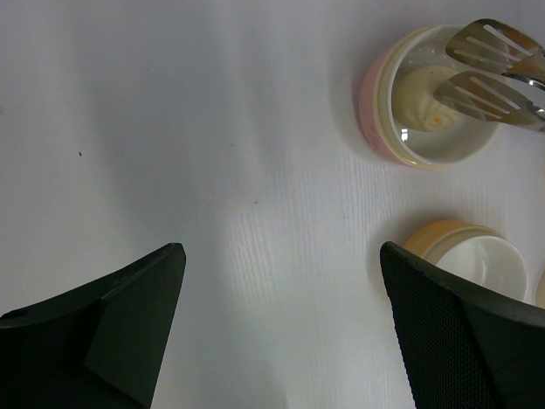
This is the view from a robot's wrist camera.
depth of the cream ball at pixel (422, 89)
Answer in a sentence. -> The cream ball at pixel (422, 89) has a depth from the camera of 0.273 m.
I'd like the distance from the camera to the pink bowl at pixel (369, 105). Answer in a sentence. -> The estimated depth of the pink bowl at pixel (369, 105) from the camera is 0.281 m.
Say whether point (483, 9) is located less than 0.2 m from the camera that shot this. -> no
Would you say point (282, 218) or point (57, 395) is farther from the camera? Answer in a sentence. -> Given point (282, 218) and point (57, 395), the farther one from the lens is point (282, 218).
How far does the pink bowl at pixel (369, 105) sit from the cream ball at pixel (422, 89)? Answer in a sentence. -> The straight-line distance between the cream ball at pixel (422, 89) and the pink bowl at pixel (369, 105) is 0.043 m.
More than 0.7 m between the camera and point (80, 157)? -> no
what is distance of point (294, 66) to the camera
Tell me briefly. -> Point (294, 66) has a depth from the camera of 0.295 m.
